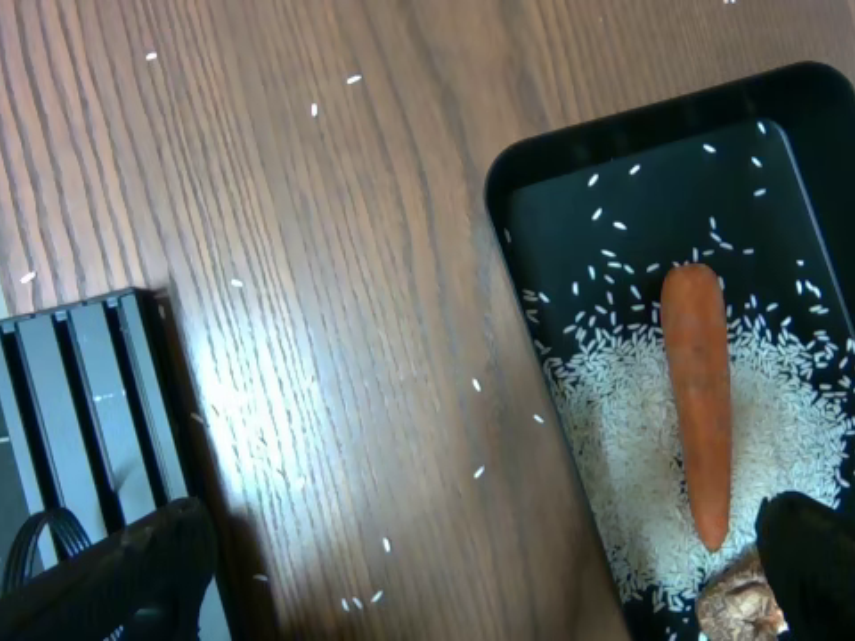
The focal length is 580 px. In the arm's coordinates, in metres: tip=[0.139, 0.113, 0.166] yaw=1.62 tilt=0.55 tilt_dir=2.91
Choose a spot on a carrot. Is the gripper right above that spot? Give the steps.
Carrot: at (695, 392)
Going straight down, the gripper lands at: (422, 419)
Gap right in the picture ≈ 0.120 m
Gap up in the picture ≈ 0.014 m
Picture right, in the arm's axes = (cos(yaw), sin(yaw)) = (cos(1.62), sin(1.62)) = (-0.049, 0.999)
Picture up, in the arm's axes = (-sin(yaw), cos(yaw)) = (-0.999, -0.049)
Move = gap right × picture right + gap up × picture up = 0.120 × (-0.049, 0.999) + 0.014 × (-0.999, -0.049) = (-0.020, 0.119) m
Target = tip + move = (0.139, 0.113) + (-0.020, 0.119) = (0.119, 0.232) m
Distance to move = √((-0.020)² + 0.119²) = 0.121 m
Lined up (within 0.02 m)? 0.121 ≥ 0.02, so no
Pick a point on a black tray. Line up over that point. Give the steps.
Black tray: at (663, 170)
Going straight down, the gripper lands at: (422, 419)
Gap right in the picture ≈ 0.117 m
Gap up in the picture ≈ 0.123 m
Picture right, in the arm's axes = (cos(yaw), sin(yaw)) = (cos(1.62), sin(1.62)) = (-0.049, 0.999)
Picture up, in the arm's axes = (-sin(yaw), cos(yaw)) = (-0.999, -0.049)
Move = gap right × picture right + gap up × picture up = 0.117 × (-0.049, 0.999) + 0.123 × (-0.999, -0.049) = (-0.129, 0.111) m
Target = tip + move = (0.139, 0.113) + (-0.129, 0.111) = (0.010, 0.224) m
Distance to move = √((-0.129)² + 0.111²) = 0.170 m
Lined up already (within 0.02 m)? 0.170 ≥ 0.02, so no
